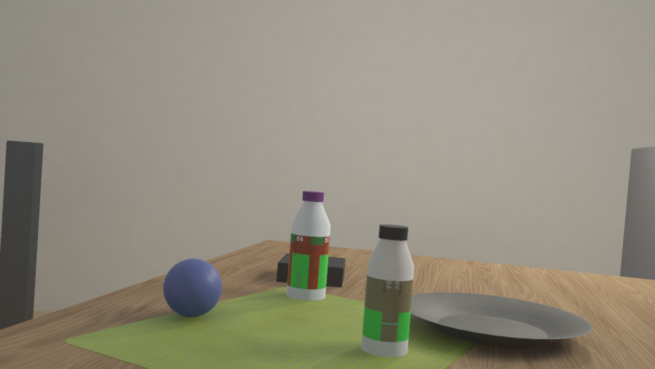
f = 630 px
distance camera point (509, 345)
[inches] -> 27.3
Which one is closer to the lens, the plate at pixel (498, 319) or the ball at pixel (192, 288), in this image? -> ball
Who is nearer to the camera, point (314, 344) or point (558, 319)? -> point (314, 344)
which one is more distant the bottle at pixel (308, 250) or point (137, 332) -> bottle at pixel (308, 250)
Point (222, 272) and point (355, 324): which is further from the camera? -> point (222, 272)
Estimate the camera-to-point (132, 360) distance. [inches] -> 22.2
